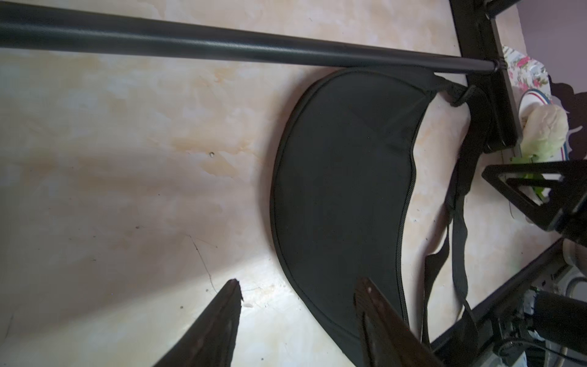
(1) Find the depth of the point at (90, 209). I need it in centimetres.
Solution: About 12.5 centimetres from the camera.
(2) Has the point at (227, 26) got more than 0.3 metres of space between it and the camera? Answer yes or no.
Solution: no
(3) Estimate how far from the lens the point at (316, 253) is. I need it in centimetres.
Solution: Its depth is about 17.7 centimetres.
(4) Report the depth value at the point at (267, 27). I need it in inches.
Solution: The depth is 7.3 inches.
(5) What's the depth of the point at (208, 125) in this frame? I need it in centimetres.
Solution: I'd estimate 15.7 centimetres.
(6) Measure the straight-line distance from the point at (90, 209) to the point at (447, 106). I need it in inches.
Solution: My estimate is 15.4 inches.
